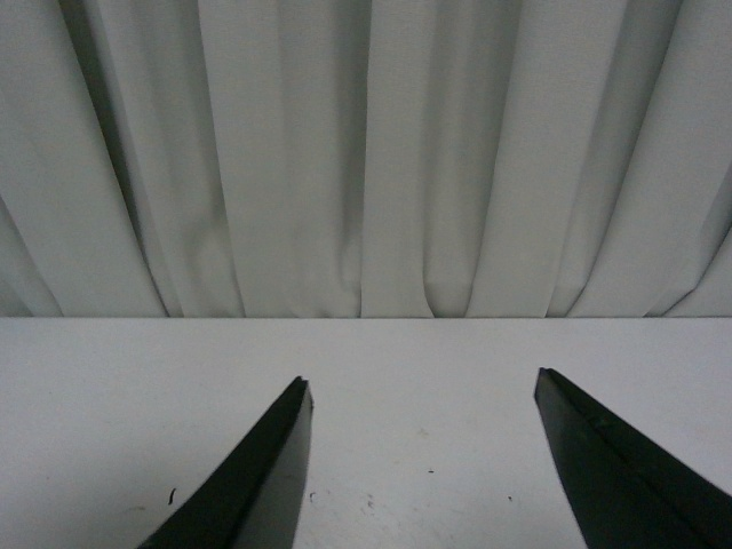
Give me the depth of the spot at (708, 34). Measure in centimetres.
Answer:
The camera is 35.6 cm from the spot at (708, 34).
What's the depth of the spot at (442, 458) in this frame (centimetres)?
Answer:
I'd say 38.9 cm.
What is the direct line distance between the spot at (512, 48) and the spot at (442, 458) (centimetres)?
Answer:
Looks like 35.7 cm.
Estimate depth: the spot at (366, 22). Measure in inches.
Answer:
The spot at (366, 22) sits about 15.0 in away.
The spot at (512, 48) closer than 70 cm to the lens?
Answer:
yes
